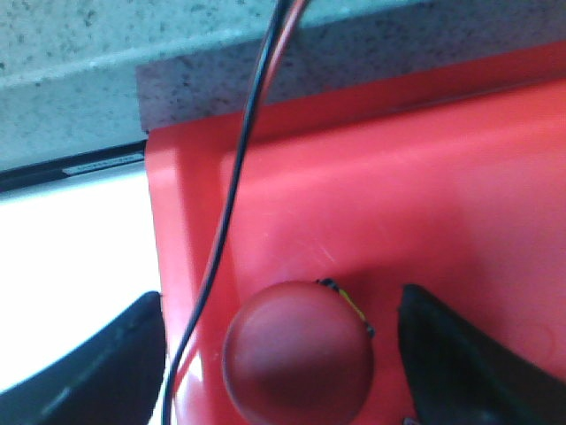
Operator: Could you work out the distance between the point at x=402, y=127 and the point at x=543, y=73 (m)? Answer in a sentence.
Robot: Measured in 3D, the distance from the point at x=402, y=127 to the point at x=543, y=73 is 0.061 m.
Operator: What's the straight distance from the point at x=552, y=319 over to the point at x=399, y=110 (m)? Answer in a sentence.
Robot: The vector from the point at x=552, y=319 to the point at x=399, y=110 has a length of 0.106 m.
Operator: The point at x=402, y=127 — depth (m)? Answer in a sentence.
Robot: In camera coordinates, the point at x=402, y=127 has a depth of 0.199 m.
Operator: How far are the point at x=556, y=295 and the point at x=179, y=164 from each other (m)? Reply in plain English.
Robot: Straight-line distance, the point at x=556, y=295 to the point at x=179, y=164: 0.161 m.
